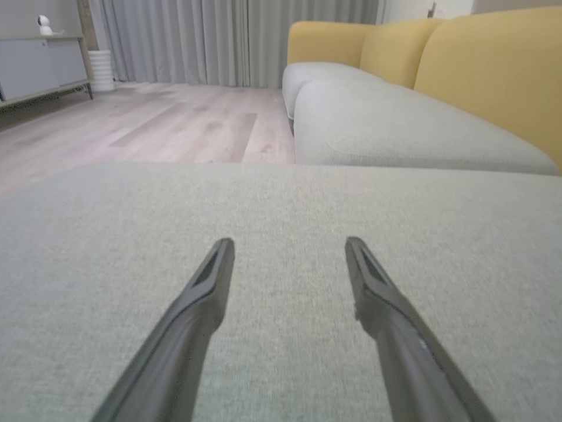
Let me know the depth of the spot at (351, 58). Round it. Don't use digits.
Two hundred fifty-two centimetres.
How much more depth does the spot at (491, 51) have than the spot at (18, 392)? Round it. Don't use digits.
Seventy-nine centimetres.
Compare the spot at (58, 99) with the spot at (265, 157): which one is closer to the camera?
The spot at (265, 157).
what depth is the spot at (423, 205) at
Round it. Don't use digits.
Thirty centimetres.
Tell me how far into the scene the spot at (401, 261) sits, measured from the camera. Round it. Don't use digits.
Twenty-two centimetres.
